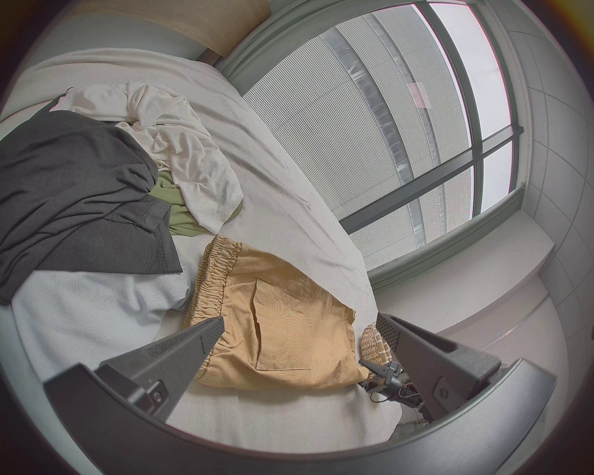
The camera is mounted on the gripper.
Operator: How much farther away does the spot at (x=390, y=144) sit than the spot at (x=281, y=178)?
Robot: 42.0 centimetres.
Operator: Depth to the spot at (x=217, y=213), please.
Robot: 24.6 centimetres.
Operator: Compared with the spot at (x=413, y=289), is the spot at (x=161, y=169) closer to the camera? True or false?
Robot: True.
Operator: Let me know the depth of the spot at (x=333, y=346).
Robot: 30.7 centimetres.
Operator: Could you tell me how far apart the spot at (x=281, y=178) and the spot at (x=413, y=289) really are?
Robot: 199.9 centimetres.
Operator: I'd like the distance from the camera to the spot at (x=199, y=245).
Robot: 20.6 centimetres.
